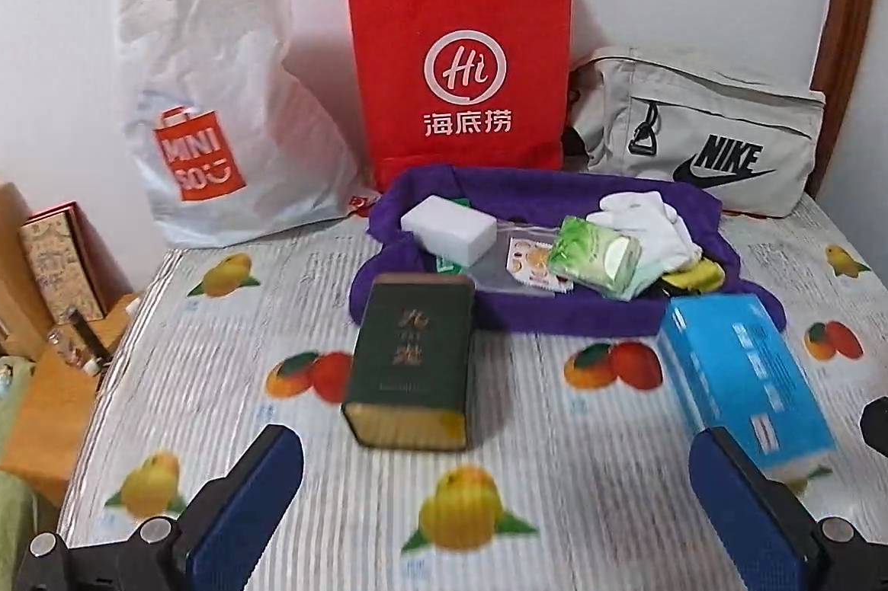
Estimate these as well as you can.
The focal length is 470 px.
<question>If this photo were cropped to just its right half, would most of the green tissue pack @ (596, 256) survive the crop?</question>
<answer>yes</answer>
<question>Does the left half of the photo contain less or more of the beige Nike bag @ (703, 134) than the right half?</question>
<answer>less</answer>
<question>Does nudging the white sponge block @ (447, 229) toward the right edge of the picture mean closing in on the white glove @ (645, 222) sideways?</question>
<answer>yes</answer>
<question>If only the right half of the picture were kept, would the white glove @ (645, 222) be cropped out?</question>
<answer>no</answer>
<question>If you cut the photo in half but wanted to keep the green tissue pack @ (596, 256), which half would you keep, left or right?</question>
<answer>right</answer>
